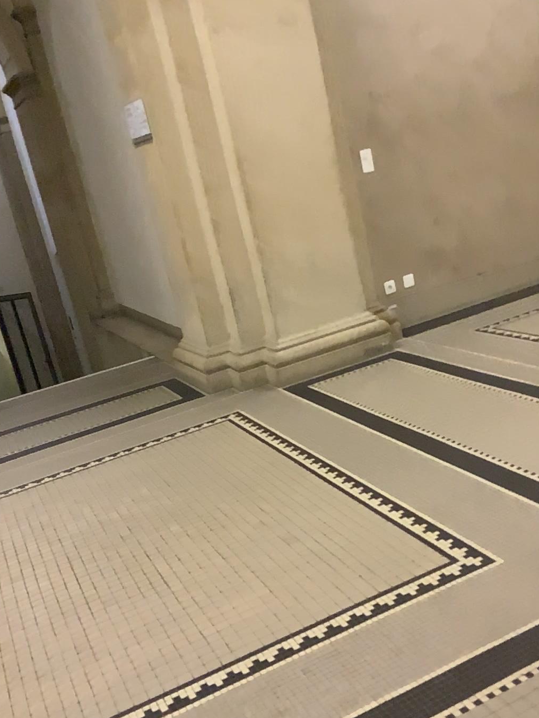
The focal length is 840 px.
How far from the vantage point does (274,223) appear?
197 inches

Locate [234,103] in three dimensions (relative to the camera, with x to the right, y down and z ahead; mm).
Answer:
(-201, -1487, 4930)

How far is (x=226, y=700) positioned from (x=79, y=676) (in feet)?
1.73

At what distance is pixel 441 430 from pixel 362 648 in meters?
1.61

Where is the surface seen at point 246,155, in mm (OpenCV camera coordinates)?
(-133, -1193, 4953)

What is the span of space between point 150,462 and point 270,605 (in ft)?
5.69

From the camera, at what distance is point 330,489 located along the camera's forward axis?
346cm

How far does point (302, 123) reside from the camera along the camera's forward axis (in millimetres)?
4889

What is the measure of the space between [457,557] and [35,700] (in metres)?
1.36

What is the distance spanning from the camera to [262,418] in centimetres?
454

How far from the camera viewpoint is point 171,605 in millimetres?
2822

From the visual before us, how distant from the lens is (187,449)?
171 inches

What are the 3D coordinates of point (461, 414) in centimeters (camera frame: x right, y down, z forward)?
(90, 26, 391)

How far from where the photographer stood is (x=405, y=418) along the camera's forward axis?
13.2 feet

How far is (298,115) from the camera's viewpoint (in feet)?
16.0

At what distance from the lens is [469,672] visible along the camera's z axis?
213 cm
